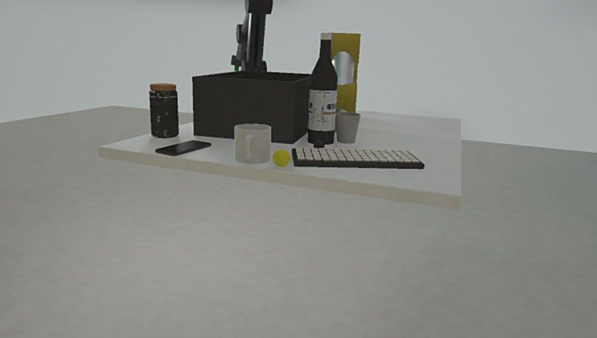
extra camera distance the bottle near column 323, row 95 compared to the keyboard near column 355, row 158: 16.8 centimetres
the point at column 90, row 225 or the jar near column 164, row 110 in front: the jar near column 164, row 110
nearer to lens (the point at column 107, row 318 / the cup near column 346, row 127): the cup near column 346, row 127
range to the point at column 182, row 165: 104.2 centimetres
